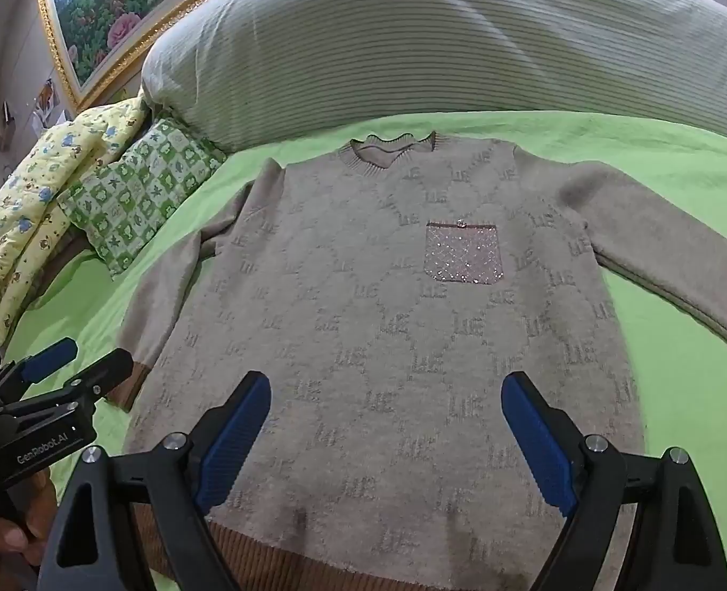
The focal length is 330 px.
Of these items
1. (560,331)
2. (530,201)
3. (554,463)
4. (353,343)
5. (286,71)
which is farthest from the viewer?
(286,71)

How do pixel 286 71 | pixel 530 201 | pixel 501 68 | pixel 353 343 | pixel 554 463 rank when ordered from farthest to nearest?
pixel 286 71 > pixel 501 68 > pixel 530 201 > pixel 353 343 > pixel 554 463

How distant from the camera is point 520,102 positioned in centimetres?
41.2

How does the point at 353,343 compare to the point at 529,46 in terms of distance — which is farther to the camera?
the point at 529,46

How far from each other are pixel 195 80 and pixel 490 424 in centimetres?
71.9

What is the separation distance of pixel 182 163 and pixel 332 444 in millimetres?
609

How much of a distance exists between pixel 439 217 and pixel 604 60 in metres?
0.41

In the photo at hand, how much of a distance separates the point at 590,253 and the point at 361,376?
0.779ft

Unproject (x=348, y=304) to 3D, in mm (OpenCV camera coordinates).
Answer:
(-14, 8, 303)

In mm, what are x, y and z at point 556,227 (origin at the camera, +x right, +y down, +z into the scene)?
(197, -69, 287)

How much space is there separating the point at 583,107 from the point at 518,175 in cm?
23.2

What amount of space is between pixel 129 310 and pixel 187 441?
43.4 cm

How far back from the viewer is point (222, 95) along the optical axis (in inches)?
19.86

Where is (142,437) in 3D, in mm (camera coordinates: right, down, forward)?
(-194, 124, 218)

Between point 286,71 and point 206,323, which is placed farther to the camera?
point 286,71

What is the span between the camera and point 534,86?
0.38 metres

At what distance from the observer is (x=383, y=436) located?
8.37 inches

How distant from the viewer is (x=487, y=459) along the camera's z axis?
0.592 ft

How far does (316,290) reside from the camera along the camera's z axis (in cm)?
32.4

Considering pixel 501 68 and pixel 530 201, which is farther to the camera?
pixel 501 68

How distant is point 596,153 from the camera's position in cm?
34.4

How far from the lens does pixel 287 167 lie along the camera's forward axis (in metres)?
0.50

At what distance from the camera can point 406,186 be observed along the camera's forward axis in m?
0.39
